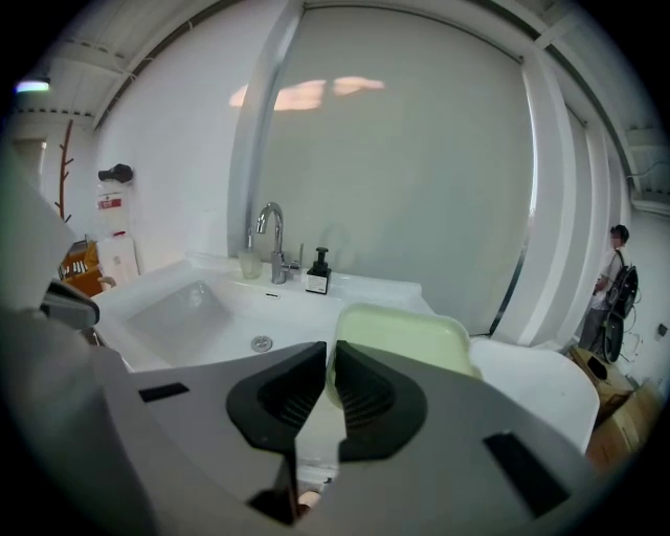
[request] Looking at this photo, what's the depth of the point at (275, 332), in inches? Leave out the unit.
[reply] 18.5
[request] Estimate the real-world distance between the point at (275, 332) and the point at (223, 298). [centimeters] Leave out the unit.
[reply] 22.9
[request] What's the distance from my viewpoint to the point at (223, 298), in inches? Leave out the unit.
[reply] 19.2
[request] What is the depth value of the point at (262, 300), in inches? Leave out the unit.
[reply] 19.1
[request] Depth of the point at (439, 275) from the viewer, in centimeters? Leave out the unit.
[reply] 67.5
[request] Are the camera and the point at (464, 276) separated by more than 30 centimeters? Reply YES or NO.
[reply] YES
